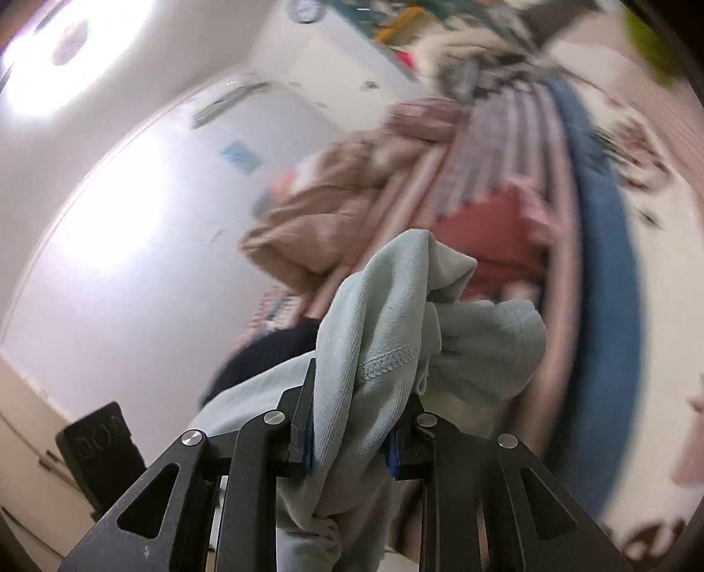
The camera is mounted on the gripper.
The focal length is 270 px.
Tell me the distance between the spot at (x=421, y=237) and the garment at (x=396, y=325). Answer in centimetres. My estimate is 3.6 cm.
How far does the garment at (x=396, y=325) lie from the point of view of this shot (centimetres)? The camera is 8.1 cm from the garment at (x=396, y=325).
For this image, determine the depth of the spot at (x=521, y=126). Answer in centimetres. Approximately 50.2 cm.
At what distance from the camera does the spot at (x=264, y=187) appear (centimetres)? It's about 252.7 cm away.
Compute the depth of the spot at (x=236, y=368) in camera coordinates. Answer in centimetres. 39.4 cm.
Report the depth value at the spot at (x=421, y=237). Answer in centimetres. 9.5 cm, roughly.
